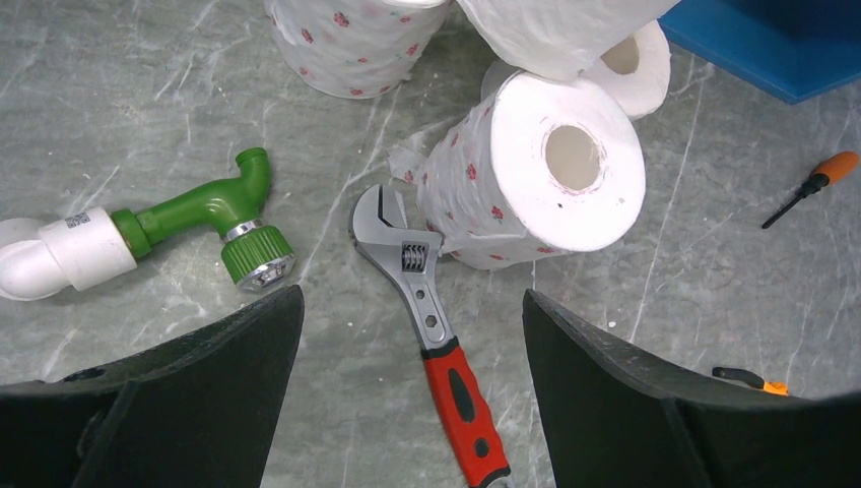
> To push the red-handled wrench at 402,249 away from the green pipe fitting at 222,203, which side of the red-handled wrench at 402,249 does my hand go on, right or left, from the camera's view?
left
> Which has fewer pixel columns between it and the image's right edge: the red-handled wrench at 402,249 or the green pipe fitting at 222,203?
the red-handled wrench
